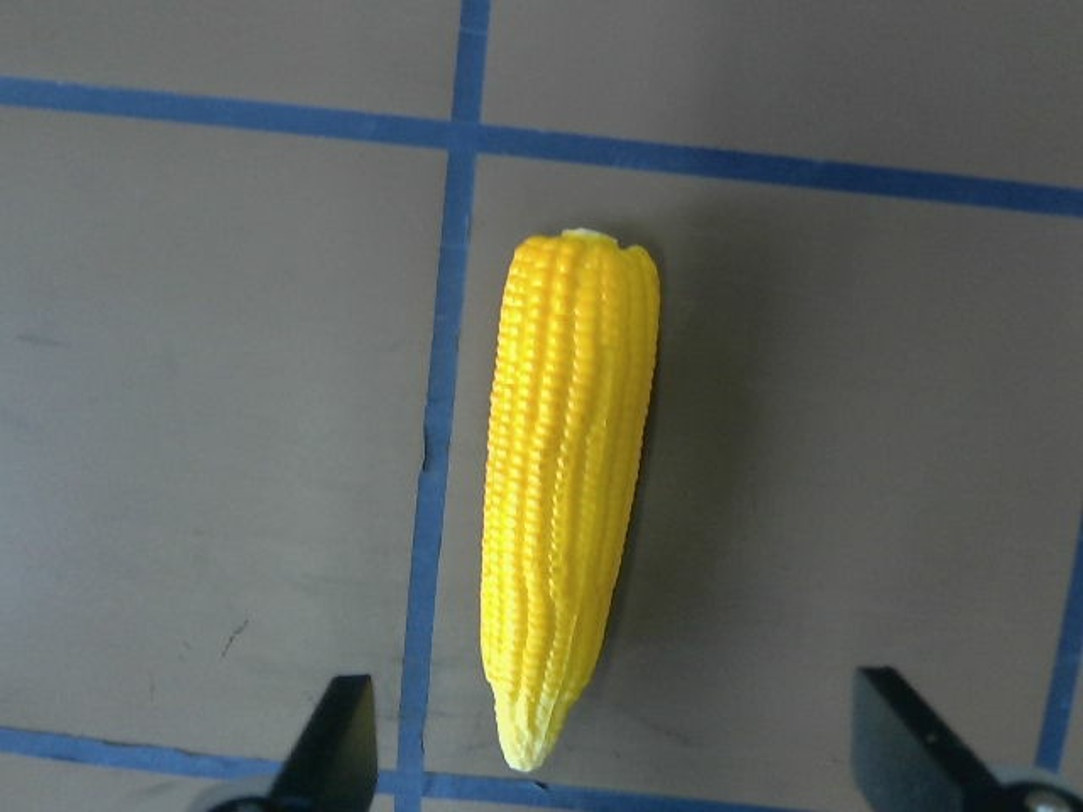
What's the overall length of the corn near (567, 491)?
0.184 m.
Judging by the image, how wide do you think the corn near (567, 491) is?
0.049 m.
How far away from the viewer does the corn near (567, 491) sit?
0.245 m.
